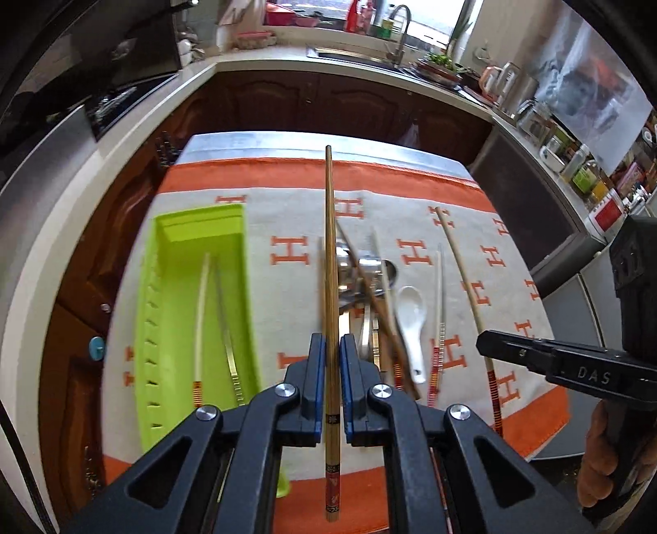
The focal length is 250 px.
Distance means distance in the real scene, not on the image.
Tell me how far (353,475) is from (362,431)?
18.8cm

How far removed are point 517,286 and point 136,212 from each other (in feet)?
2.321

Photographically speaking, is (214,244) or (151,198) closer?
(214,244)

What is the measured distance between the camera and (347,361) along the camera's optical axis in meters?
0.095

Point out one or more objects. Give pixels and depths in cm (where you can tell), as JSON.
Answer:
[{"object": "brown chopstick", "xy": [331, 288]}, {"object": "white ceramic spoon", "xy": [412, 325], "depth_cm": 27.4}, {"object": "green tray", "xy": [197, 304], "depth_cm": 24.7}]

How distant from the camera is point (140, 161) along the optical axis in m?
0.339

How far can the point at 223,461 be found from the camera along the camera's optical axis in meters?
0.056

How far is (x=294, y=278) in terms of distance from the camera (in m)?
0.287

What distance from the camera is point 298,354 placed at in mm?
243

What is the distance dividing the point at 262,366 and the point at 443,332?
213 millimetres

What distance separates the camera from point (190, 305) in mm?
245

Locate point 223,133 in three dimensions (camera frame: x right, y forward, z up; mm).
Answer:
(-221, 445, 311)

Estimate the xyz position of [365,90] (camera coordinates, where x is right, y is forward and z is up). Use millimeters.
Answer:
(132, 683, 646)

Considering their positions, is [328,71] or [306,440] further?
[328,71]

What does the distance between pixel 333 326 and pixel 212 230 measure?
0.235 meters

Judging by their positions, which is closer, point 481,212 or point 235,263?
point 235,263

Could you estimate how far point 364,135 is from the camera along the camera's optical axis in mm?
845

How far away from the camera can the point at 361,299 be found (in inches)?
11.05
